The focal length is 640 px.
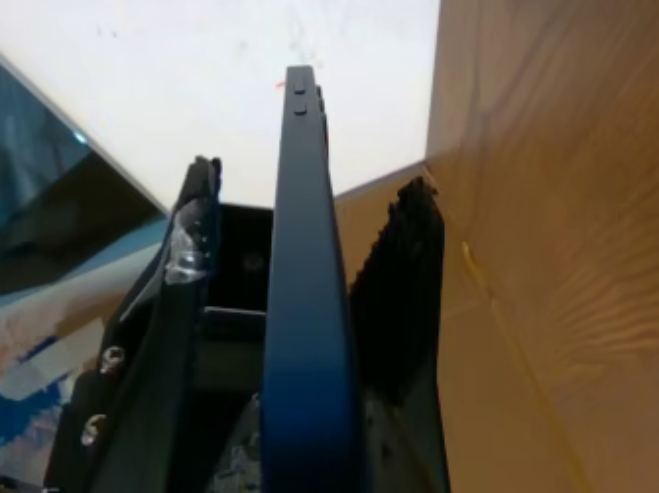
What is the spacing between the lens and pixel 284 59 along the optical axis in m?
0.58

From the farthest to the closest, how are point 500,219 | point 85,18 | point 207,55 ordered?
point 500,219 → point 207,55 → point 85,18

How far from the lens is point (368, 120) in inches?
29.82

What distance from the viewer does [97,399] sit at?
6.06 inches

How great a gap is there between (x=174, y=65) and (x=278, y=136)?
7.68 inches

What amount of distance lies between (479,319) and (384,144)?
0.27 metres

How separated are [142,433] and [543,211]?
19.54 inches

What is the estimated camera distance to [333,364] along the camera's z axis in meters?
0.08

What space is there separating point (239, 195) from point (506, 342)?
0.41m

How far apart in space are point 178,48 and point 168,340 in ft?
1.45

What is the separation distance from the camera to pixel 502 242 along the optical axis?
718 mm

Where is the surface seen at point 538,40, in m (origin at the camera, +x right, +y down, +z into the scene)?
(0.141, -0.140, 0.432)

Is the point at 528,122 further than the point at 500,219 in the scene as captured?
No

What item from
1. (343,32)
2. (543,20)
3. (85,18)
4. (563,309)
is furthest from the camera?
(563,309)

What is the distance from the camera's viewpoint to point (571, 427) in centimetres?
77.2

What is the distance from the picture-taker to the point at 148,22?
1.544ft

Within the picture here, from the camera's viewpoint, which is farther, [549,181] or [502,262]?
[502,262]

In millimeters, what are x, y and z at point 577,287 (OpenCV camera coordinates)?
(211, 35, 558)

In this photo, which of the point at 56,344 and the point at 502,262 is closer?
the point at 502,262

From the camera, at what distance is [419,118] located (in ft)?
2.63

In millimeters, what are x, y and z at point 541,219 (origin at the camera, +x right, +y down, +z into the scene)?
(186, -25, 569)

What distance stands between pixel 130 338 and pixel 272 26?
1.421 feet

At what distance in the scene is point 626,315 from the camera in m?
0.48
